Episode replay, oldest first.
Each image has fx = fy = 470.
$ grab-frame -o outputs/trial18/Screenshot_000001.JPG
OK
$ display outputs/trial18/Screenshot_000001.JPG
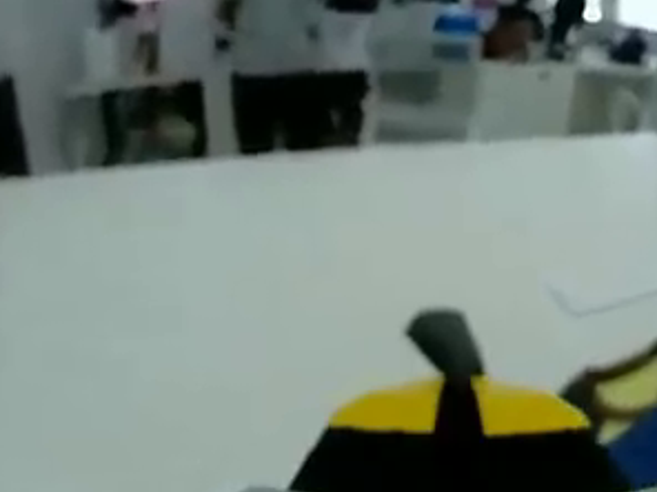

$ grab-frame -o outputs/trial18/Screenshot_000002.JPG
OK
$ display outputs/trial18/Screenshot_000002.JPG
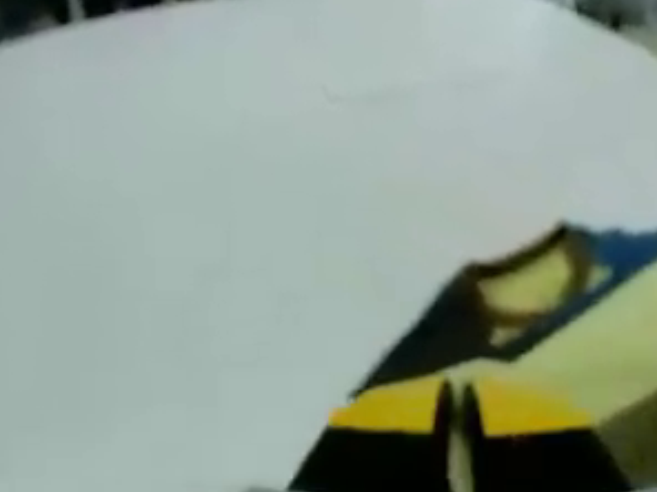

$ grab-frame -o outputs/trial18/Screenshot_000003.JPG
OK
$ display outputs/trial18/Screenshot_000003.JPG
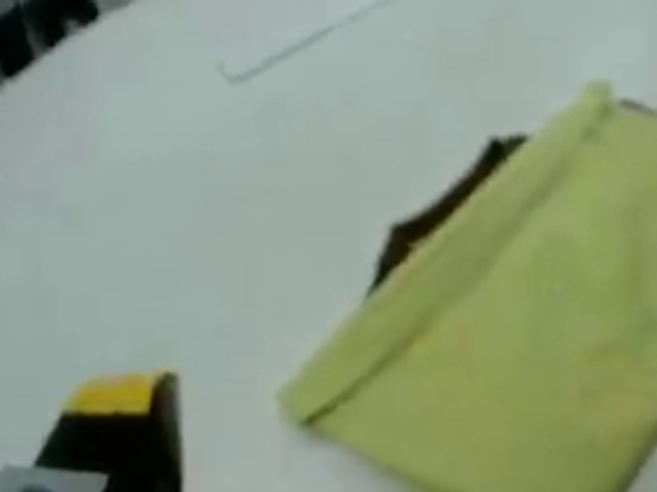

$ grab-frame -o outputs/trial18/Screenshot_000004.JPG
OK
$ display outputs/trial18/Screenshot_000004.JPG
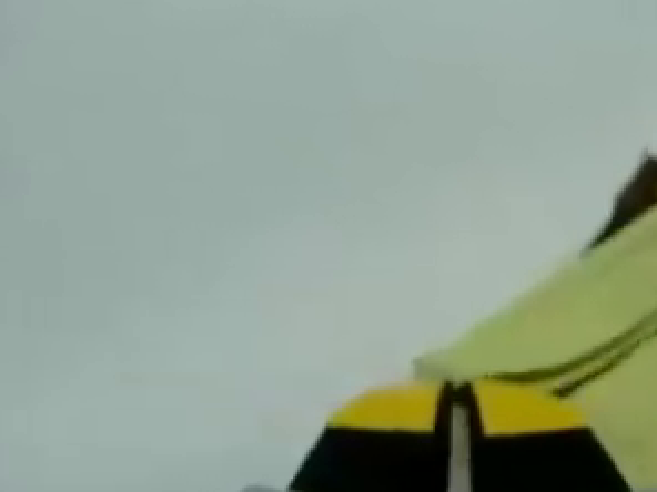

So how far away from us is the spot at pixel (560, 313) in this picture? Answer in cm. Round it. 15 centimeters
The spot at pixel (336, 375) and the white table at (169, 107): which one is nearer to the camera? the spot at pixel (336, 375)
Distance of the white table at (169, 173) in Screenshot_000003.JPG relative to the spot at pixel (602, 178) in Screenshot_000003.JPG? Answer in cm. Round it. 39 centimeters
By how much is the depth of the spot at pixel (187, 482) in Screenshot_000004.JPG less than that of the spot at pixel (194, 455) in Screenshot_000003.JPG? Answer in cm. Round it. 14 centimeters
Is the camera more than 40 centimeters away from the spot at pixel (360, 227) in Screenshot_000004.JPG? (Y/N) N
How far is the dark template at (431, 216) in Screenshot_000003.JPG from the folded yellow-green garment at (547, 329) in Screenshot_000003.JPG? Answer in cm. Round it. 11 centimeters
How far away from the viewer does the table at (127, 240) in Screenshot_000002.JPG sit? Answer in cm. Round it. 41 centimeters
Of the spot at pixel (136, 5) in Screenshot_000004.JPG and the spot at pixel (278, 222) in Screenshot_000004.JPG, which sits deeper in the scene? the spot at pixel (136, 5) in Screenshot_000004.JPG
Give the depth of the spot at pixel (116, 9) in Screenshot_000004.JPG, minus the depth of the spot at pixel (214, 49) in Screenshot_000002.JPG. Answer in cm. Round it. -44 centimeters
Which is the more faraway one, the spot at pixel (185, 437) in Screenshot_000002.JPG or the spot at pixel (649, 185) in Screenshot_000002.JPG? the spot at pixel (649, 185) in Screenshot_000002.JPG
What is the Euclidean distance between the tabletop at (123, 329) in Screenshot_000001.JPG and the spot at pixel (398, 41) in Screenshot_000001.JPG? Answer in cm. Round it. 157 centimeters
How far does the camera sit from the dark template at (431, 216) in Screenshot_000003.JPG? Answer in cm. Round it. 32 centimeters
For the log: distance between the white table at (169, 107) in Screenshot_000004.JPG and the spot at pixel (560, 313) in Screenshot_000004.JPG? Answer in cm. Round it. 20 centimeters
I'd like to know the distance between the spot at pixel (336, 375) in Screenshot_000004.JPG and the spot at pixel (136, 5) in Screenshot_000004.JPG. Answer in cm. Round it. 29 centimeters
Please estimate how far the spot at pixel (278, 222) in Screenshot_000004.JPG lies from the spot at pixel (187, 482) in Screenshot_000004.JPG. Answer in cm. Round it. 10 centimeters
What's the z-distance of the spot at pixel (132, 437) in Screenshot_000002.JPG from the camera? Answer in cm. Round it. 28 centimeters
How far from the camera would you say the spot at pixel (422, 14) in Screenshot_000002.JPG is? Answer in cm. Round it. 89 centimeters
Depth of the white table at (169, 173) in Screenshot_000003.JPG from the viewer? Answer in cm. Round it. 46 centimeters
